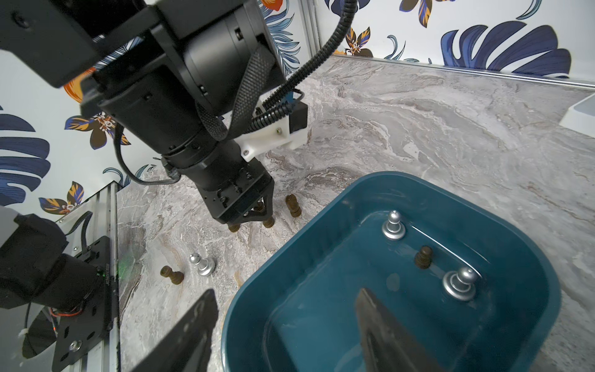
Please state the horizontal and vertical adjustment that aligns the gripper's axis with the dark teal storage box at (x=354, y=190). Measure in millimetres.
Right 75 millimetres / down 29 millimetres.
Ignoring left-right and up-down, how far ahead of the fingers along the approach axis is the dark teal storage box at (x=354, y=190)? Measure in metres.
0.152 metres.
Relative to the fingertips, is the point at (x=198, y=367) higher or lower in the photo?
Lower.
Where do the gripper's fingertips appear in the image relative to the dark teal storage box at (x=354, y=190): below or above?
Below.
